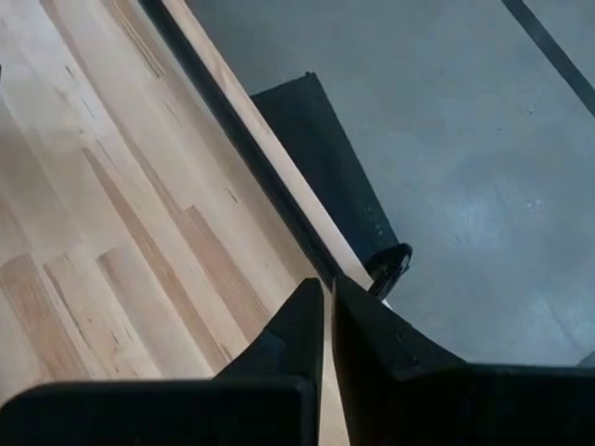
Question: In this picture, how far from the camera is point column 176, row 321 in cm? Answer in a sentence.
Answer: The distance between the lens and point column 176, row 321 is 40 centimetres.

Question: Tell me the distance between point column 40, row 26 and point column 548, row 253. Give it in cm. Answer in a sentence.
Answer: A string stretched from point column 40, row 26 to point column 548, row 253 would measure 153 centimetres.

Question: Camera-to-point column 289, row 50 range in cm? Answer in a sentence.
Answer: Point column 289, row 50 has a depth from the camera of 143 centimetres.

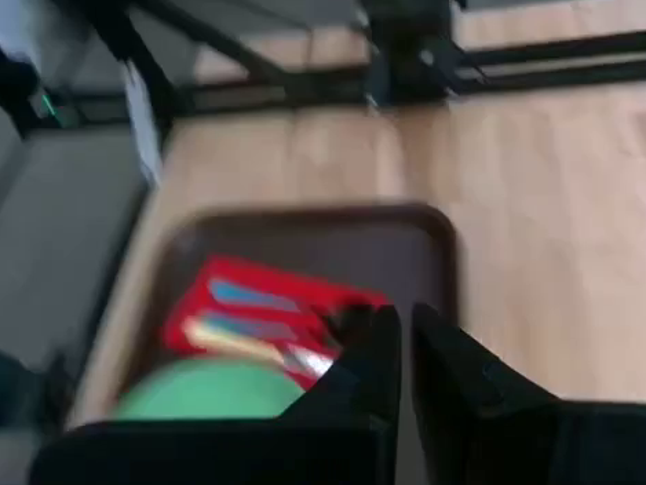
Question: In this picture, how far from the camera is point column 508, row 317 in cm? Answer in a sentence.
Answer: The distance between the lens and point column 508, row 317 is 43 centimetres.

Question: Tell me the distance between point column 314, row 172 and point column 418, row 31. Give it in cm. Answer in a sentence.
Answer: A string stretched from point column 314, row 172 to point column 418, row 31 would measure 21 centimetres.

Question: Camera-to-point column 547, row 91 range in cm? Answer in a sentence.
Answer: Point column 547, row 91 has a depth from the camera of 57 centimetres.

